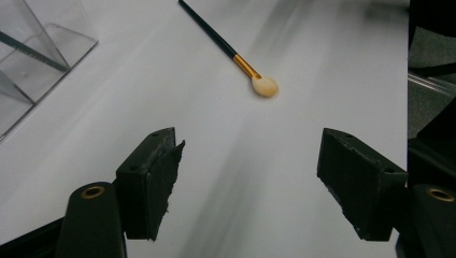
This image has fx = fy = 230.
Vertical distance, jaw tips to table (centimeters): 7.0
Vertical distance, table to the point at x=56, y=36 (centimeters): 3.3
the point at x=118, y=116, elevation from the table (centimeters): 0.0
